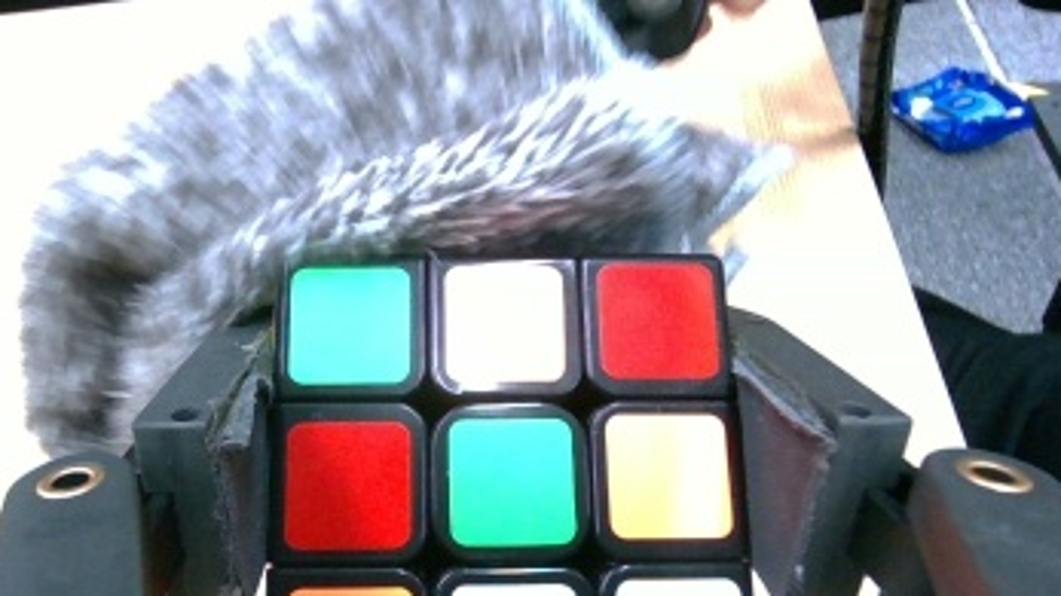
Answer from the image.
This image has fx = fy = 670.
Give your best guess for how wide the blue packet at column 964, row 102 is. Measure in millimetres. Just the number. 186
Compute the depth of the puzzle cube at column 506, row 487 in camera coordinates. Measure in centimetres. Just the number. 8.5
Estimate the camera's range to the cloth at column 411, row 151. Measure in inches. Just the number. 4.5
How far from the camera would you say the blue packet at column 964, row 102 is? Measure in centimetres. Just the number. 118.1
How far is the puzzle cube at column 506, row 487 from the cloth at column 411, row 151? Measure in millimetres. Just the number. 61
